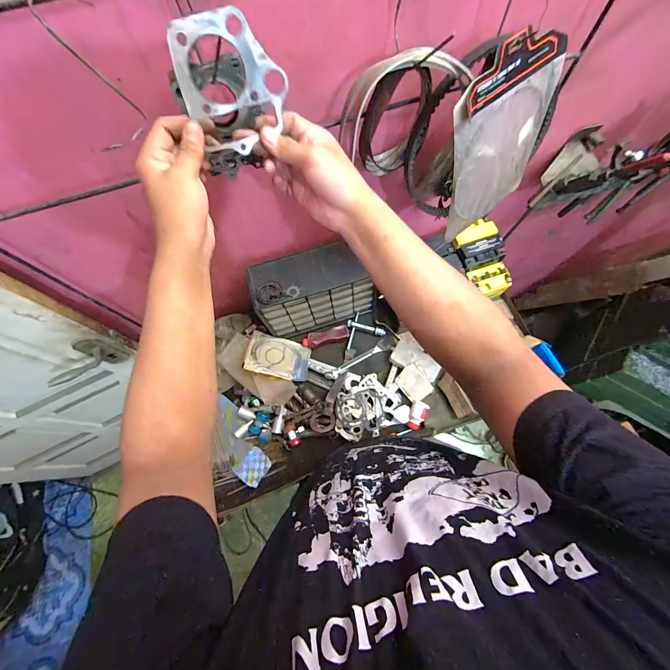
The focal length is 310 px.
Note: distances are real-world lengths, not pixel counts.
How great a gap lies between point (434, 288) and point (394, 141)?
1.286ft

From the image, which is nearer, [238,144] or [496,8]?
[238,144]

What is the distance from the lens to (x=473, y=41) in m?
0.45

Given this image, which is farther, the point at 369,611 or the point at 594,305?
the point at 594,305

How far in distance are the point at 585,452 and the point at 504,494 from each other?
83 millimetres

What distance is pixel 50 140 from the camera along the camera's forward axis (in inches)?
15.97

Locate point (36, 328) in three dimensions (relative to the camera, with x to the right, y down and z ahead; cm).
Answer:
(-59.3, -1.3, 60.7)

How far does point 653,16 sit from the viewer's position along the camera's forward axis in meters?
0.53

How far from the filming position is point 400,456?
1.328 feet

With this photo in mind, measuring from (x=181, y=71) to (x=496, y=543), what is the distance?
48.0 cm

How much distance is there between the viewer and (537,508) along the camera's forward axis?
25.4 centimetres

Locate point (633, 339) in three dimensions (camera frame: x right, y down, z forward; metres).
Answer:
(1.044, 0.015, 1.070)

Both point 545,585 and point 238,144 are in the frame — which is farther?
point 238,144

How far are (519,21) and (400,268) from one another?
45.4 cm

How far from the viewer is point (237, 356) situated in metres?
0.79

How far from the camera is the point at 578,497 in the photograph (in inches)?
9.05

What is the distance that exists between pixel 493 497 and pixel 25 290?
0.79m

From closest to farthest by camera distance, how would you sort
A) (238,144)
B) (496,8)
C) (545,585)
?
(545,585)
(238,144)
(496,8)

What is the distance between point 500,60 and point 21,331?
3.002ft

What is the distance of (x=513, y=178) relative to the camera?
0.56 m

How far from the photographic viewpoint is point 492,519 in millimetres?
249

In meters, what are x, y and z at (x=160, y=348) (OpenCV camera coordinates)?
(-0.175, 0.014, 0.306)

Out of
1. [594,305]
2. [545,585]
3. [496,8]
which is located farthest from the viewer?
[594,305]
